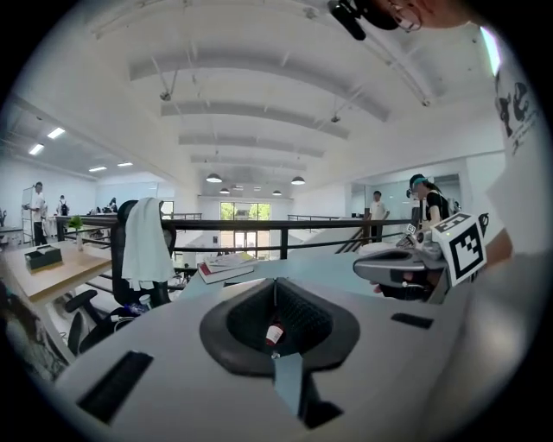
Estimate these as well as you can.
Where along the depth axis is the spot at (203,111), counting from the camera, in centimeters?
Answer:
254.1 centimeters
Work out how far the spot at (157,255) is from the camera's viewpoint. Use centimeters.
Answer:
59.0 centimeters
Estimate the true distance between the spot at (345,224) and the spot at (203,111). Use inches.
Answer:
158.1 inches
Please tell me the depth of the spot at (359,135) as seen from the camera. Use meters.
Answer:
3.525 meters
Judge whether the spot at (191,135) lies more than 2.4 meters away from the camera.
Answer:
Yes
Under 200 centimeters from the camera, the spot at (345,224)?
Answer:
Yes
